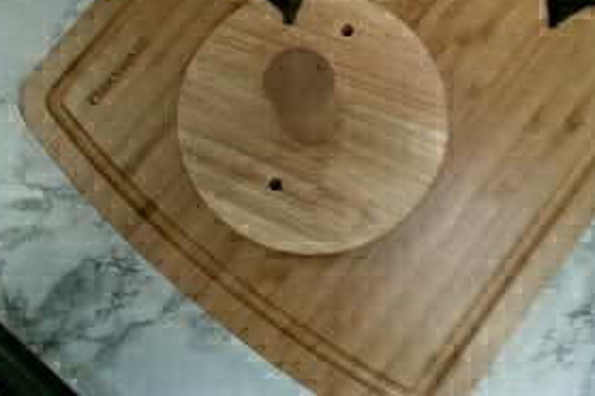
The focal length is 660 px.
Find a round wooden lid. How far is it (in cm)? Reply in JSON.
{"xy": [317, 187], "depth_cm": 33.6}
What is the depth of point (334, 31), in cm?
35.3
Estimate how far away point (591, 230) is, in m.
0.365
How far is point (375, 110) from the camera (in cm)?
34.2
